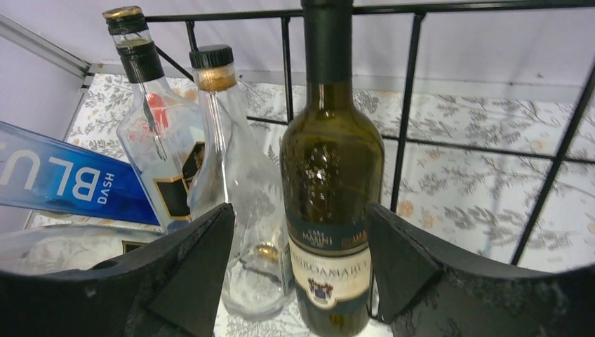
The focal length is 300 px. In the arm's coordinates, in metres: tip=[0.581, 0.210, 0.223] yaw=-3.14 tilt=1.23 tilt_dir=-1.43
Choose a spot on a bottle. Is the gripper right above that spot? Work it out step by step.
Bottle: pixel (331, 154)
Spot straight below the gripper: (332, 226)
Gap right in the picture ≈ 0.009 m
Gap up in the picture ≈ 0.040 m
Picture right, in the arm's axes = (cos(yaw), sin(yaw)) = (cos(-3.14), sin(-3.14)) = (-1.000, -0.002)
Picture up, in the arm's axes = (-sin(yaw), cos(yaw)) = (0.002, -1.000)
Move = gap right · picture right + gap up · picture up = 0.009 · (-1.000, -0.002) + 0.040 · (0.002, -1.000) = (-0.009, -0.040) m
New position = tip + move = (0.581, 0.210) + (-0.009, -0.040) = (0.572, 0.170) m
Length of the move = √((-0.009)² + (-0.040)²) = 0.041 m
Lined up (within 0.02 m)? 0.041 ≥ 0.02, so no
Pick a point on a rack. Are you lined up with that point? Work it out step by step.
Rack: pixel (283, 17)
Spot straight below the gripper: (332, 226)
Gap right in the picture ≈ -0.012 m
Gap up in the picture ≈ 0.130 m
Picture right, in the arm's axes = (cos(yaw), sin(yaw)) = (cos(-3.14), sin(-3.14)) = (-1.000, -0.002)
Picture up, in the arm's axes = (-sin(yaw), cos(yaw)) = (0.002, -1.000)
Move = gap right · picture right + gap up · picture up = -0.012 · (-1.000, -0.002) + 0.130 · (0.002, -1.000) = (0.012, -0.130) m
New position = tip + move = (0.581, 0.210) + (0.012, -0.130) = (0.593, 0.080) m
Length of the move = √(0.012² + (-0.130)²) = 0.131 m
Lined up (within 0.02 m)? 0.131 ≥ 0.02, so no
